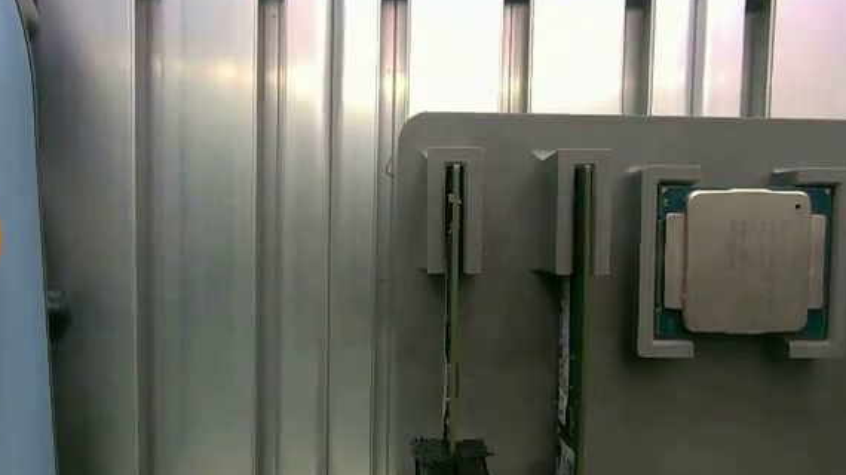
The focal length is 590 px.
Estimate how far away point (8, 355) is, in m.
0.16
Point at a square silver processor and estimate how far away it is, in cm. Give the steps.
Location: (745, 236)
Edges: (747, 190), (747, 333)
Size in the image = 333 - 190 = 143 px
Real size: about 4.3 cm
Distance = focal length * real size / size in the image = 590 * 4.3 / 143 = 17.7 cm
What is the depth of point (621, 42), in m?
0.19
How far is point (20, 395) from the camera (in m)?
0.16
